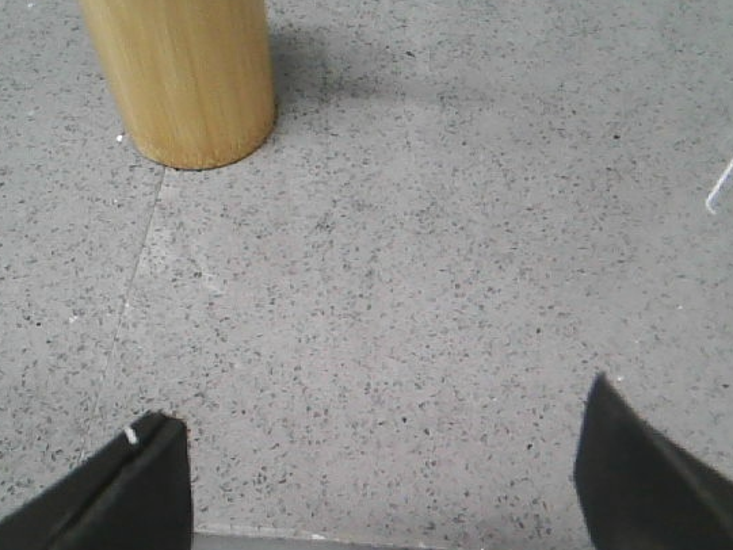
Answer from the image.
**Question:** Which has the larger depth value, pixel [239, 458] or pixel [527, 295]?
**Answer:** pixel [527, 295]

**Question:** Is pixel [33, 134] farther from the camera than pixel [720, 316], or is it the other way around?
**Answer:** pixel [33, 134]

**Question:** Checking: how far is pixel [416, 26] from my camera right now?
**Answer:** 40.9 centimeters

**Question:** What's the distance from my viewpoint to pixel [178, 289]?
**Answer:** 30.7 centimeters

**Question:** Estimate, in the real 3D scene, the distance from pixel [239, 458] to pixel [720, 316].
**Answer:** 22.2 centimeters

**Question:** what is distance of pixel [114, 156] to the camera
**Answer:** 34.7 centimeters

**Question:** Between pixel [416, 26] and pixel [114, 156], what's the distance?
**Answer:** 19.5 centimeters

